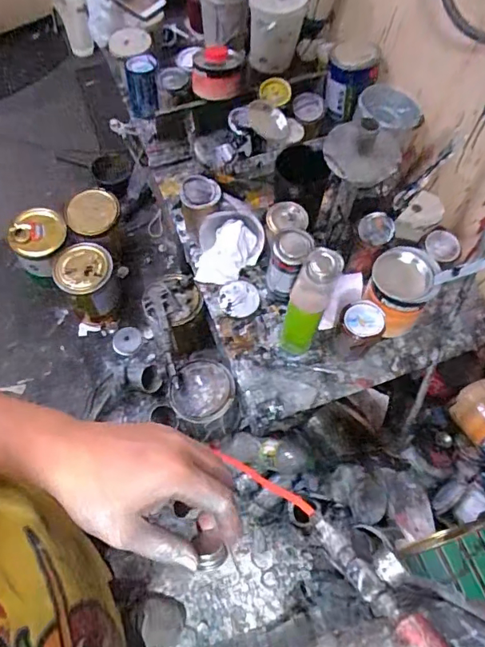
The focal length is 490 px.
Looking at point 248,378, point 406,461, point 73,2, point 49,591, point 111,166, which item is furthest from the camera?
point 73,2

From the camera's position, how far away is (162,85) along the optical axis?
1057 mm

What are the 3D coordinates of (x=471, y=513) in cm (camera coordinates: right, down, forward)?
(41.1, 34.1, 89.3)

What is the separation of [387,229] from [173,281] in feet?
2.055

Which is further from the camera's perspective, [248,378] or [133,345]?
[133,345]

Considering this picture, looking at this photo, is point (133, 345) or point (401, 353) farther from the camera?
point (133, 345)

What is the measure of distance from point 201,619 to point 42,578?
3.399ft

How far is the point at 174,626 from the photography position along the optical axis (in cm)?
117.0

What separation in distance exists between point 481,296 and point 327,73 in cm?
57.0

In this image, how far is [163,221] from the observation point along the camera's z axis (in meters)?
1.694

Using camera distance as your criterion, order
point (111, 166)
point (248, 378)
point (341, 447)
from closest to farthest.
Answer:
1. point (248, 378)
2. point (341, 447)
3. point (111, 166)

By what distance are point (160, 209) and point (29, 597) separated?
4.928 feet

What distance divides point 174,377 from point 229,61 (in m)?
0.711

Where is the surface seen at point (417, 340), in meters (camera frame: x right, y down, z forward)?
(0.325, 0.032, 0.930)

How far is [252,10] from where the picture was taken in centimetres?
100.2

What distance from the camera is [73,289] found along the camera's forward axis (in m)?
1.353

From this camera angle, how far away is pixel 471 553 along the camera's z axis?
65.7 centimetres

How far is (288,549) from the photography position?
1.242m

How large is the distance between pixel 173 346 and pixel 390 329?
0.573 metres

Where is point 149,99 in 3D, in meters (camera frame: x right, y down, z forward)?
(-0.201, -0.481, 1.074)

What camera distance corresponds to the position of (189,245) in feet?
3.277

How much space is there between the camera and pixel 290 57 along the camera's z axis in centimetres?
108.4
